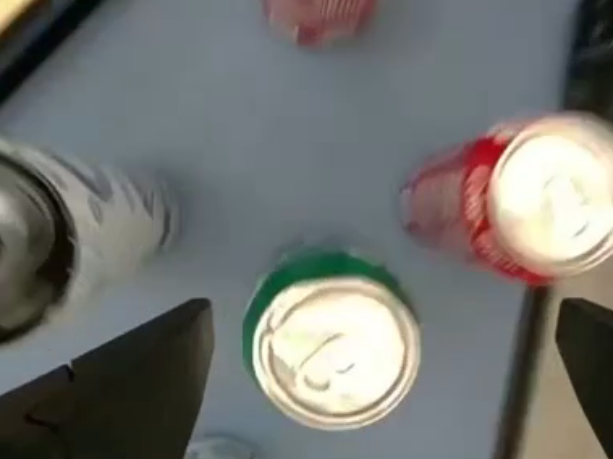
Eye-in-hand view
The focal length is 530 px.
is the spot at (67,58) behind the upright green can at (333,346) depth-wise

yes

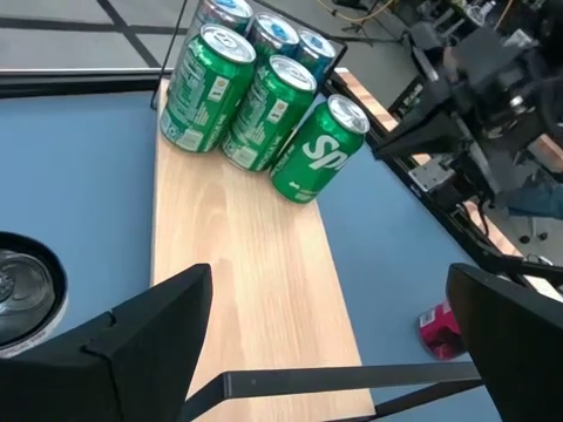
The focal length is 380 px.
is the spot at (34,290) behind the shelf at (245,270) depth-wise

no

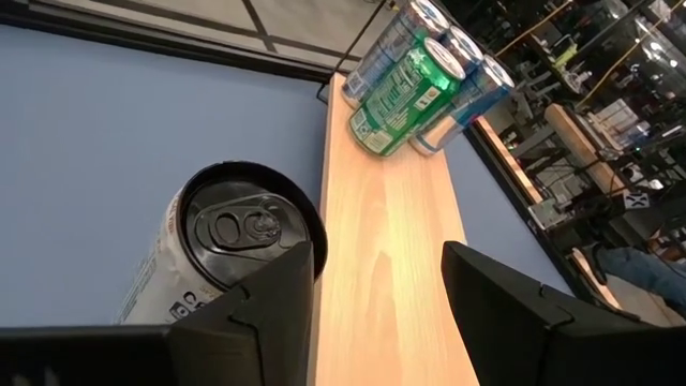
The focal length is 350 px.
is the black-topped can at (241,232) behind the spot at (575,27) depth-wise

no

